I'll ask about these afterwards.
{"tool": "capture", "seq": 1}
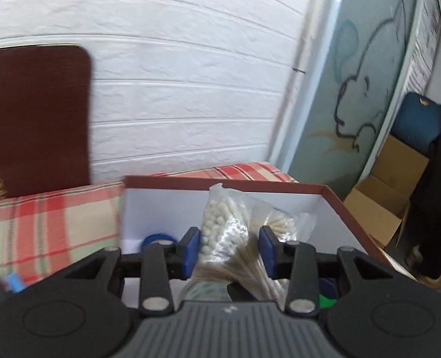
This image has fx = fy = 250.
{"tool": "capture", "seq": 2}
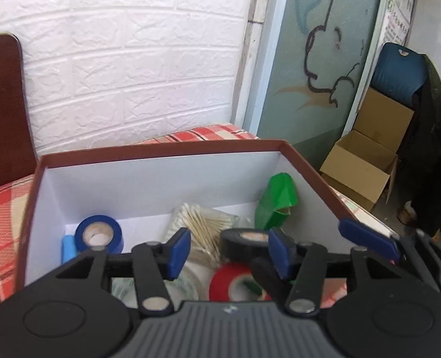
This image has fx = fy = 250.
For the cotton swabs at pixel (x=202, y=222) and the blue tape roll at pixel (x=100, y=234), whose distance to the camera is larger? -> the cotton swabs
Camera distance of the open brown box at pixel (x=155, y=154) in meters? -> roughly 0.254 meters
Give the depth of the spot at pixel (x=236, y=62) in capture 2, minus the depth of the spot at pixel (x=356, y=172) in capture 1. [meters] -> -0.722 meters
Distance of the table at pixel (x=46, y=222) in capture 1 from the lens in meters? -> roughly 0.287 meters
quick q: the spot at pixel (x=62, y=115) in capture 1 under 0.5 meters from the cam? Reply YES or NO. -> YES
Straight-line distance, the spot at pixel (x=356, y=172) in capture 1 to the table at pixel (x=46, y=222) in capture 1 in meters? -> roughly 1.439 meters
